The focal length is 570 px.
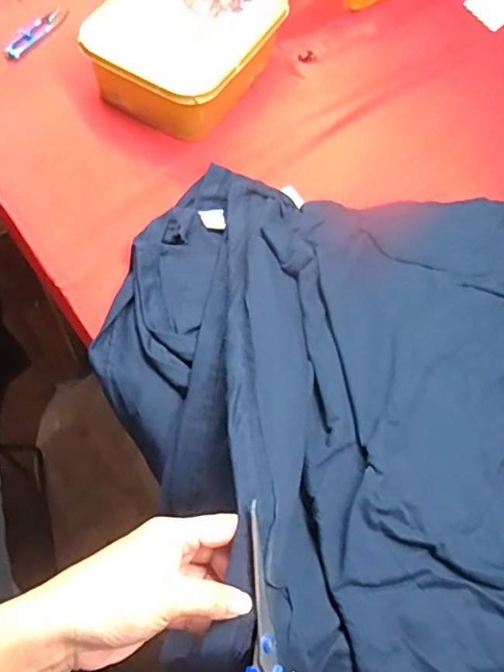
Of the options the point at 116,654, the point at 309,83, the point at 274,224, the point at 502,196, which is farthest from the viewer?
the point at 309,83

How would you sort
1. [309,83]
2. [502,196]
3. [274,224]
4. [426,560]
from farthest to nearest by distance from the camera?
[309,83], [502,196], [274,224], [426,560]

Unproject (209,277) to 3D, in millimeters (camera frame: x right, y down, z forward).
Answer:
(-41, -54, 544)

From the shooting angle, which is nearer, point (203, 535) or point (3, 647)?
point (3, 647)

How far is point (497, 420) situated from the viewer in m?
0.482

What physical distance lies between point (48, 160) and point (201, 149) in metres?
0.161

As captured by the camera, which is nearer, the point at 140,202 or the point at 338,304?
the point at 338,304

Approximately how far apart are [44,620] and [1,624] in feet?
0.071

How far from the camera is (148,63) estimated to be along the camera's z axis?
60.5cm

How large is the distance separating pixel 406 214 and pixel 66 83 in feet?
1.338

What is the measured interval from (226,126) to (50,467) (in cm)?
71.5

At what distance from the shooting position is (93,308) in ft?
1.728

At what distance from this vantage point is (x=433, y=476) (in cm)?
45.1

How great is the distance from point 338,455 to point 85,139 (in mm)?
427

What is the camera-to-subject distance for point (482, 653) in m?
0.411

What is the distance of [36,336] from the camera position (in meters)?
1.467

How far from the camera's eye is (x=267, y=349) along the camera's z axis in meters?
0.452

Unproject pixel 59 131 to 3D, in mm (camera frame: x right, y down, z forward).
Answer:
(-208, -218, 619)

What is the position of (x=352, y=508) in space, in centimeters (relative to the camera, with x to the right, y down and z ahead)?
(7.6, 13.2, 43.2)

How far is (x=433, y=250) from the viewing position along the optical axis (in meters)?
0.576

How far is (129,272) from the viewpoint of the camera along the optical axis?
543 millimetres

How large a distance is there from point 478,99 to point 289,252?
32.6 centimetres

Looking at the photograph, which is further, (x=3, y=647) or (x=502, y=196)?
(x=502, y=196)
